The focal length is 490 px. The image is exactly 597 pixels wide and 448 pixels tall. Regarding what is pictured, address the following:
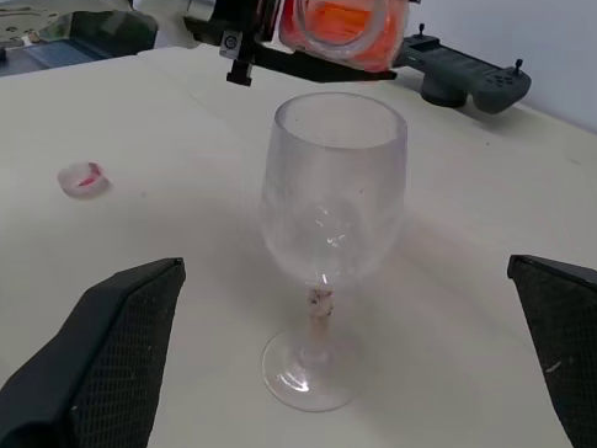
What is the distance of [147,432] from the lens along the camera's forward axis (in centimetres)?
8.0

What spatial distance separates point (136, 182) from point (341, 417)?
297 mm

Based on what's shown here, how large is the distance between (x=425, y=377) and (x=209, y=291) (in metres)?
0.16

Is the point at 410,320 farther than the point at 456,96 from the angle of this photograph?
No

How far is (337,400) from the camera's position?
0.957 feet

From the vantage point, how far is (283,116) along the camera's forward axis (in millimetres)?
228

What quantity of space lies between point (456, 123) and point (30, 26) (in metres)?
0.50

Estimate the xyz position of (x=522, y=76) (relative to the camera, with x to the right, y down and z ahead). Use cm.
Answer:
(27.8, -18.2, 59.8)

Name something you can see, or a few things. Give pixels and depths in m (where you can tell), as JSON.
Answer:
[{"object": "wine glass", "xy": [330, 256]}, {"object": "bottle", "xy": [342, 9], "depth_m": 0.207}]

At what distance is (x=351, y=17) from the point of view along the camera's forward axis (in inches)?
8.22

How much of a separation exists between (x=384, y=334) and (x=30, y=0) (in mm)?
286

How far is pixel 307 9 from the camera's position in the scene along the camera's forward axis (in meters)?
0.21

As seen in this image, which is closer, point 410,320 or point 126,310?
point 126,310

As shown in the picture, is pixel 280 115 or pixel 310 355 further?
pixel 310 355

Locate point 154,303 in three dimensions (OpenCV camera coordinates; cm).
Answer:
(-2.6, 1.4, 8.6)

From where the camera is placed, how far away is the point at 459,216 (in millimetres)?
453

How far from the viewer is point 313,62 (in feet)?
0.78

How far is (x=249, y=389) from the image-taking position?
29.4 cm
